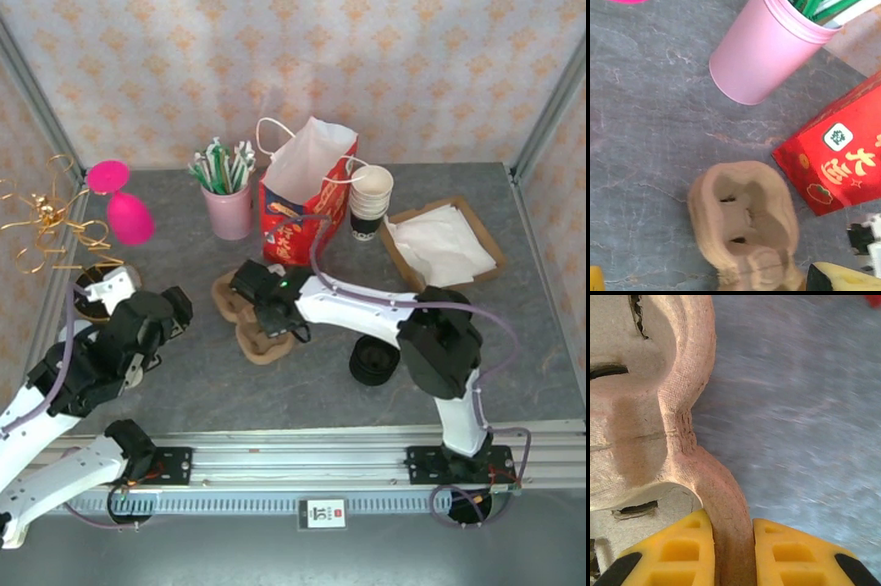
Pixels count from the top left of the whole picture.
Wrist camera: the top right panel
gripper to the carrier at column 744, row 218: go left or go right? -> right
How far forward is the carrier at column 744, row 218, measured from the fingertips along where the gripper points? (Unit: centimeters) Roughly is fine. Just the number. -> 22
